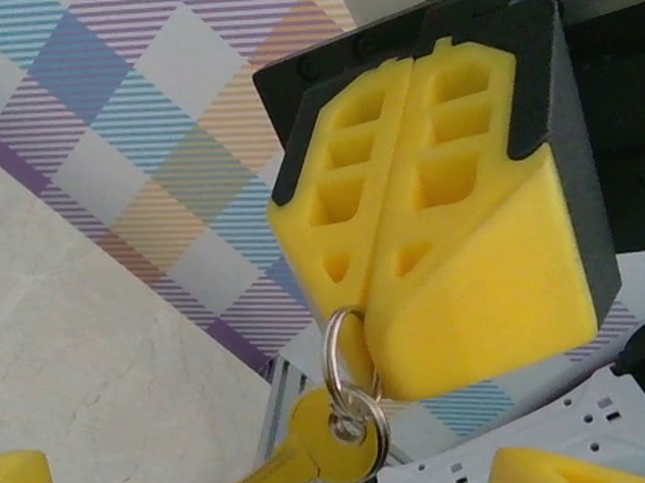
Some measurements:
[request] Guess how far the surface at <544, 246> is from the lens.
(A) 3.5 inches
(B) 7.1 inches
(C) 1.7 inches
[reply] (A) 3.5 inches
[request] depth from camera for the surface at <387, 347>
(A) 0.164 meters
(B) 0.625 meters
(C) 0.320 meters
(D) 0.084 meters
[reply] (D) 0.084 meters
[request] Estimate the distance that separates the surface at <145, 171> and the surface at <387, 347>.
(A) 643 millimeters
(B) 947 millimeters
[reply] (A) 643 millimeters
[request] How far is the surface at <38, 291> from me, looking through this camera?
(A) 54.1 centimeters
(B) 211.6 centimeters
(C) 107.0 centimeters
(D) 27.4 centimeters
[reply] (A) 54.1 centimeters
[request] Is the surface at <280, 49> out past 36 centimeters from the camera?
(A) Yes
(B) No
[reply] (A) Yes
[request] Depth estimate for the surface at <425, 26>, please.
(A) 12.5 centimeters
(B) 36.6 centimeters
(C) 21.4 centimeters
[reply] (A) 12.5 centimeters
